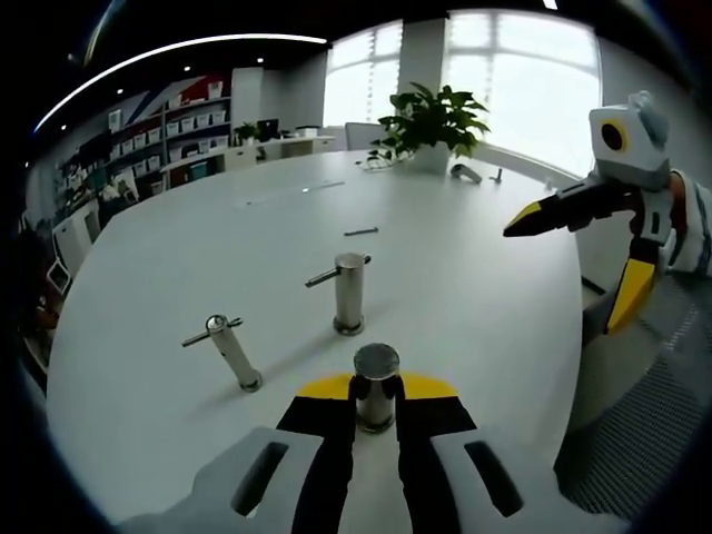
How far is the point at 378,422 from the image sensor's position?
118 millimetres

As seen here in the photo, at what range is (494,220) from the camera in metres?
0.437

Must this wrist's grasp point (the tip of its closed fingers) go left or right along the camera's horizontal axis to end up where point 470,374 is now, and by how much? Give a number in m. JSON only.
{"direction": "right", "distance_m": 0.071}

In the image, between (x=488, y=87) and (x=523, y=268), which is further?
(x=488, y=87)

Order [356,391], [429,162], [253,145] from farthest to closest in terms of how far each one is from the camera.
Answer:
1. [253,145]
2. [429,162]
3. [356,391]

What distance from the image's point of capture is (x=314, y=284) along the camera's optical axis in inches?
5.71

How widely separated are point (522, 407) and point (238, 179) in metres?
0.854

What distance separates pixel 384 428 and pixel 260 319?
5.37 inches

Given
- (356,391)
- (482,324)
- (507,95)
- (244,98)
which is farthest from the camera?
(244,98)

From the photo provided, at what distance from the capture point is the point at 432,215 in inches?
16.58

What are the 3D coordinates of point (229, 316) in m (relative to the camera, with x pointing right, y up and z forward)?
(-0.132, -0.041, 0.187)

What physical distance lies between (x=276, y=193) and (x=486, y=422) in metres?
0.557

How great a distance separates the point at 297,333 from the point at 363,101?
3.794 m

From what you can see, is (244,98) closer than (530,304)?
No

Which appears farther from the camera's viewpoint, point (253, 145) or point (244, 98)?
point (244, 98)

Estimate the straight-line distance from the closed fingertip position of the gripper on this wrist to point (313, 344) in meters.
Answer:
0.077

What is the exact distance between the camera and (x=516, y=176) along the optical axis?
125.7 centimetres

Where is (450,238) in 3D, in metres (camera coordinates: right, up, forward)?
(0.119, 0.052, 0.344)

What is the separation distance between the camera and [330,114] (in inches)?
136.45

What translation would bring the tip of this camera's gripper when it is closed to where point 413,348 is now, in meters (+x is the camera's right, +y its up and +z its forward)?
(0.029, -0.001, 0.062)

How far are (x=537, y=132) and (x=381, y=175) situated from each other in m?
2.078

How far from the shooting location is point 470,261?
292mm

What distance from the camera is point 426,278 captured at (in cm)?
25.5

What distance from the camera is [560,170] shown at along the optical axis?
60.44 inches

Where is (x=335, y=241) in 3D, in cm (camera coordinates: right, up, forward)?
(-4.9, 4.1, 31.0)

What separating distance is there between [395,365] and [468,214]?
436 millimetres

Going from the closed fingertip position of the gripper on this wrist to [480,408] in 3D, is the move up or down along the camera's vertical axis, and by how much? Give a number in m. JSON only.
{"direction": "down", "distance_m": 0.037}
